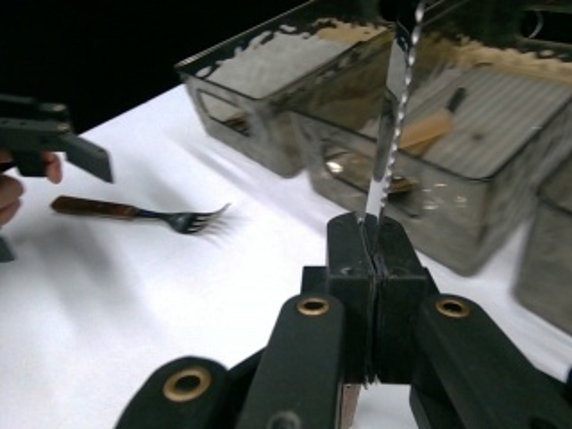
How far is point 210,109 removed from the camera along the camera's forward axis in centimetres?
38.6

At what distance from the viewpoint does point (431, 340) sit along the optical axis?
64 millimetres

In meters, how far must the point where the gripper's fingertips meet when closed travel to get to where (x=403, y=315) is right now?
0.038

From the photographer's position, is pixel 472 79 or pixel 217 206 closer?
pixel 217 206

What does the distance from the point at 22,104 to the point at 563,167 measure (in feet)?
1.117

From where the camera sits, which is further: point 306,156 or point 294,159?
point 294,159

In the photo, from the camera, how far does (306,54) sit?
478 millimetres

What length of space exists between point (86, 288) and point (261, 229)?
0.140 m

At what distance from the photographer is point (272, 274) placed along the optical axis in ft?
0.878

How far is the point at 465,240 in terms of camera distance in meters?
0.205

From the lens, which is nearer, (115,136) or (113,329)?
(113,329)

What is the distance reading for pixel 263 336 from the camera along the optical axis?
234 mm

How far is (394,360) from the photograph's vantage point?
78 millimetres

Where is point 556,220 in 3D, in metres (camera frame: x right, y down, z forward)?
(0.113, 0.003, 0.151)

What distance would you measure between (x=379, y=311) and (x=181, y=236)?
0.265 metres

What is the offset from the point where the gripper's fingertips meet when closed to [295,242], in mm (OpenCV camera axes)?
(-12, 13, 172)

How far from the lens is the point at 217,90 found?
33.4 cm

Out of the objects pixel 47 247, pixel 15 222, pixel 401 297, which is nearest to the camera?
pixel 401 297

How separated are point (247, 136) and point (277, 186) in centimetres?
5.4

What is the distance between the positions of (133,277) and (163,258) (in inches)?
1.00

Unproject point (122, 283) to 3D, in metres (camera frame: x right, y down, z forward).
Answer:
(-0.121, 0.051, 0.302)

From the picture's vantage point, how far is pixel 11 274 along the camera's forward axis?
0.345 meters

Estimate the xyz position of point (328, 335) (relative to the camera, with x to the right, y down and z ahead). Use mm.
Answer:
(7, 19, 62)

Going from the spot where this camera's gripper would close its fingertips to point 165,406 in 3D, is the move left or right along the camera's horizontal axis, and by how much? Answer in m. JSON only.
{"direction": "left", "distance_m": 0.035}

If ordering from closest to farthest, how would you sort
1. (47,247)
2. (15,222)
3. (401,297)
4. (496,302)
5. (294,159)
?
(401,297)
(496,302)
(294,159)
(47,247)
(15,222)

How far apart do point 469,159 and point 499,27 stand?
0.565ft

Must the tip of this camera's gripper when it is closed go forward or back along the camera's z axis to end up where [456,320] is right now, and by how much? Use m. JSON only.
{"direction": "back", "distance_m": 0.047}
